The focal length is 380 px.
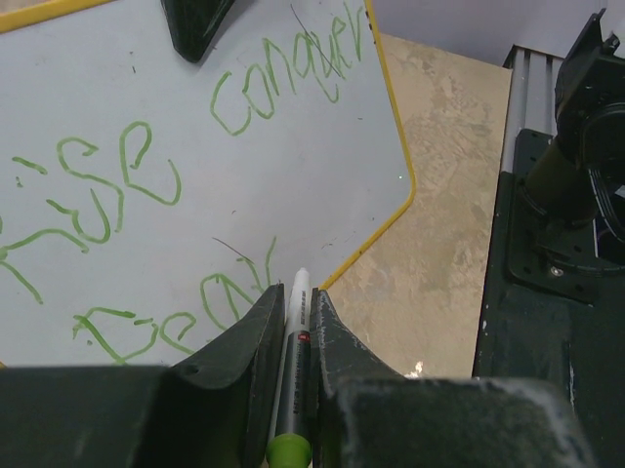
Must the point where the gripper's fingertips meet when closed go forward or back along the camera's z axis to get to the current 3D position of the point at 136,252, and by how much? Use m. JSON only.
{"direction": "forward", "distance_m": 0.039}

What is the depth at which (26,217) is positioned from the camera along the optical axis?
0.155m

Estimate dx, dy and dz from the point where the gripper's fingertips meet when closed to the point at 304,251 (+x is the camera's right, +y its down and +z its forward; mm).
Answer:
(-2, -15, 113)

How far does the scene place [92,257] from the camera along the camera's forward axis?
0.174 meters

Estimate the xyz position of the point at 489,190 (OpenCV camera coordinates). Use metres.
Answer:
(0.165, -0.045, 0.366)

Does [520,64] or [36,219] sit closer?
[36,219]

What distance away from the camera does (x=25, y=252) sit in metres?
0.157

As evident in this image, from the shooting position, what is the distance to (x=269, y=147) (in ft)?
0.756

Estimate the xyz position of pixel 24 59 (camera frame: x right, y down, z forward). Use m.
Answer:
(-0.116, -0.070, 0.148)

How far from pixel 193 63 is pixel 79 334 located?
0.143 metres

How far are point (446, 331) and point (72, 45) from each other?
27.4 centimetres

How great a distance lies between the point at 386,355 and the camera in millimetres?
262

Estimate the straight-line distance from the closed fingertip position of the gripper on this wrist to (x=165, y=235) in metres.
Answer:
0.089

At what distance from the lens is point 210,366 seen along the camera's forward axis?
2.93 inches

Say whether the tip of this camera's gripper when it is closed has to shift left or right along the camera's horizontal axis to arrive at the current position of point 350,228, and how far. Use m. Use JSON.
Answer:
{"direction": "right", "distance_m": 0.032}

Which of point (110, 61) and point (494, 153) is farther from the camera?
point (494, 153)

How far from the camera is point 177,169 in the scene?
195 millimetres

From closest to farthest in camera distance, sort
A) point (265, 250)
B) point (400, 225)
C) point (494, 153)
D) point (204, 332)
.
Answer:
1. point (204, 332)
2. point (265, 250)
3. point (400, 225)
4. point (494, 153)

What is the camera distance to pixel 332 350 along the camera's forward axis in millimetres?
87

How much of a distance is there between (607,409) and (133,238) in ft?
1.012

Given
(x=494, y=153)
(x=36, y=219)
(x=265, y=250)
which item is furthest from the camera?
(x=494, y=153)

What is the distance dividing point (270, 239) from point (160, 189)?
74mm

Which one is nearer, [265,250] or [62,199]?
[62,199]

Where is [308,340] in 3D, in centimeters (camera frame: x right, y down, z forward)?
(-0.3, 3.2, 11.8)

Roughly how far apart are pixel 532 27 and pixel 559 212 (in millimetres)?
330

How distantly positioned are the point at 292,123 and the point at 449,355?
0.191 m

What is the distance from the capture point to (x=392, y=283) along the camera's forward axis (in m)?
0.296
